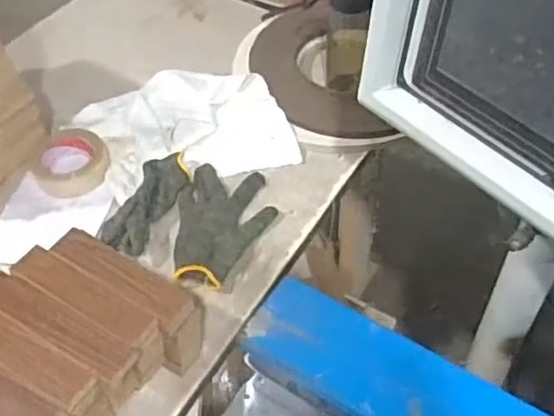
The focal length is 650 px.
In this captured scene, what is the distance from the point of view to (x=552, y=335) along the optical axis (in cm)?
159.4

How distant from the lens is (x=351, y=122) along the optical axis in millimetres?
1048

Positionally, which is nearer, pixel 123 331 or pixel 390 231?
pixel 123 331

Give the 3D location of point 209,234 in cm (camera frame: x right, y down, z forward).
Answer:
(-9.3, 3.6, 94.1)

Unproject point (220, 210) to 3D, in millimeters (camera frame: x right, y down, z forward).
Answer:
(-79, 2, 974)

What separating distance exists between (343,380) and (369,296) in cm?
125.7

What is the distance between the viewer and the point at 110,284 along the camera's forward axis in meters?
0.719

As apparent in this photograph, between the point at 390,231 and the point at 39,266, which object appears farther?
the point at 390,231

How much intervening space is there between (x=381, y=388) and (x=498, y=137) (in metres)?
0.282

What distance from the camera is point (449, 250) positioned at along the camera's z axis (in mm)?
1682

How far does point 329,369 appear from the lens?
0.690 m

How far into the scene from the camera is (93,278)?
2.386 ft

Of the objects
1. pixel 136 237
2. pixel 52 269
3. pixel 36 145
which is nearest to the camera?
pixel 52 269

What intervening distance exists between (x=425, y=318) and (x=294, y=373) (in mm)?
1154

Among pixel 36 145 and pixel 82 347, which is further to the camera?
pixel 36 145

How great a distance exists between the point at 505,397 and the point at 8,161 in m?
0.766

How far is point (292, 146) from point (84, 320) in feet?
1.507

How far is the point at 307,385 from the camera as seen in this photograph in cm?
69.6

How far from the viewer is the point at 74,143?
102.9 cm

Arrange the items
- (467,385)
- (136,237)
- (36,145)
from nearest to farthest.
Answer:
(467,385) < (136,237) < (36,145)

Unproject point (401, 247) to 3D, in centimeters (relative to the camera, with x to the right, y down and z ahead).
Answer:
(35.1, 11.0, 181.9)

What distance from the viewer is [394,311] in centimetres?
186.1

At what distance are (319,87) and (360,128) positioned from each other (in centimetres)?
13.5
